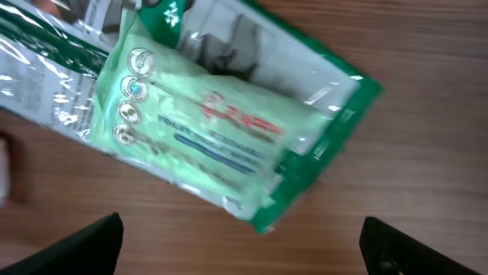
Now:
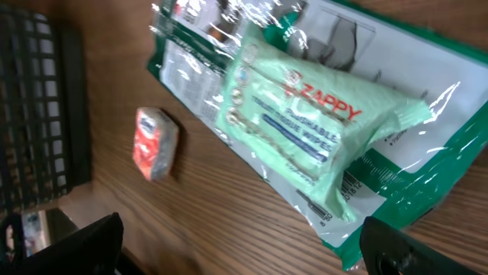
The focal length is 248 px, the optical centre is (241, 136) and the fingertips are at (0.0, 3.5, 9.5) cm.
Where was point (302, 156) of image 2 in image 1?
[230, 172]
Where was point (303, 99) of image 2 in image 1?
[227, 122]
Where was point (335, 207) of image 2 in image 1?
[257, 201]
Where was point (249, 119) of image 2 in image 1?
[152, 138]
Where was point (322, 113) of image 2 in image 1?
[250, 135]
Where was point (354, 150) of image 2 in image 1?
[276, 160]
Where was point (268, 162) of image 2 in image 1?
[191, 180]
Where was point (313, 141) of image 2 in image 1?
[243, 160]
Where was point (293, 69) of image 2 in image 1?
[212, 89]
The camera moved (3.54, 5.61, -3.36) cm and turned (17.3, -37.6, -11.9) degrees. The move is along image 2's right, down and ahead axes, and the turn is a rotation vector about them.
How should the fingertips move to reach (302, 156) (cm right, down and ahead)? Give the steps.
In image 1: (230, 172)
Lens distortion: small
With the camera's turn undone = (230, 172) rotated by (-17.3, 37.6, 11.9) degrees = (404, 292)
Shift in y = 292 - 156 = 136 px
Pixels from centre = 292 - 136 = 156 px
Depth = (focal length * move down - pixels from centre * move ahead) / shift = (248 * 5.61 - 156 * (-3.36)) / 136 = (1391.28 - (-524.16)) / 136 = 1915.44 / 136 = 14.1 cm
Right of the camera = (x - centre x) * depth / focal length = (302 - 241) * 14.1 / 248 = 3.5 cm
Down from the camera = (y - centre y) * depth / focal length = (156 - 136) * 14.1 / 248 = 1.1 cm
Offset = (right, down, depth) - fingertips = (3.5, 1.1, 14.1) - (0.0, 3.5, 9.5) = (3.5, -2.4, 4.6) cm
Would closing now pinch that exact spot? no
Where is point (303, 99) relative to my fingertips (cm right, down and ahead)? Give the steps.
In image 1: (227, 122)
Lens distortion: small
With the camera's turn undone = (227, 122) rotated by (-17.3, 37.6, 11.9) degrees = (408, 223)
Shift in y = 223 - 99 = 124 px
Pixels from centre = 223 - 136 = 87 px
Depth = (focal length * move down - pixels from centre * move ahead) / shift = (248 * 5.61 - 87 * (-3.36)) / 124 = (1391.28 - (-292.32)) / 124 = 1683.6 / 124 = 13.6 cm
Right of the camera = (x - centre x) * depth / focal length = (303 - 241) * 13.6 / 248 = 3.4 cm
Down from the camera = (y - centre y) * depth / focal length = (99 - 136) * 13.6 / 248 = -2.0 cm
Offset = (right, down, depth) - fingertips = (3.4, -2.0, 13.6) - (0.0, 3.5, 9.5) = (3.4, -5.5, 4.1) cm
Would closing now pinch that exact spot? no
